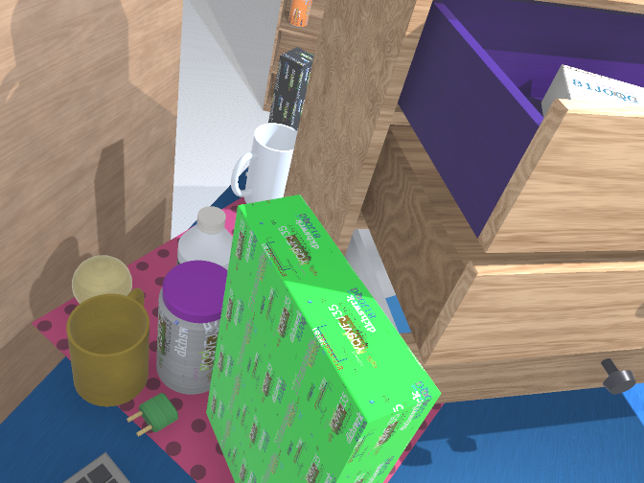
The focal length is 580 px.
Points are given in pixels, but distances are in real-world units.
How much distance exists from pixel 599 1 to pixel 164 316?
1.868ft

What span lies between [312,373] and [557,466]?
44.3cm

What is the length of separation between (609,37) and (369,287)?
29.0cm

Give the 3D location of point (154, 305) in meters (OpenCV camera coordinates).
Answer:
(-0.205, 0.078, 0.707)

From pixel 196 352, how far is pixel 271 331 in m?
0.189

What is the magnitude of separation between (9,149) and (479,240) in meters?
0.668

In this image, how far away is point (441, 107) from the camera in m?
0.401

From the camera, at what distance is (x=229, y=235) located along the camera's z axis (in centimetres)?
64.7

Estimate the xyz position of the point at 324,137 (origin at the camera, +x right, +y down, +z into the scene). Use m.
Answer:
(0.002, -0.103, 0.579)

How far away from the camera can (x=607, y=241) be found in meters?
0.370

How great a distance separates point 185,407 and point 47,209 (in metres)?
0.459

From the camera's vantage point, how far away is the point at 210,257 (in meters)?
0.625

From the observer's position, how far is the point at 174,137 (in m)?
1.205

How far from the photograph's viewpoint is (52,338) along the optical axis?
0.643 m

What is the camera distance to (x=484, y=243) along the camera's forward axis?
1.151 ft

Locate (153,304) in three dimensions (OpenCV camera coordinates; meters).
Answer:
(-0.206, 0.077, 0.708)

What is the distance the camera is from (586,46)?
494 mm

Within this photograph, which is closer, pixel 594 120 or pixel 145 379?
pixel 594 120

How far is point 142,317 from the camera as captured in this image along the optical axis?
0.597 metres
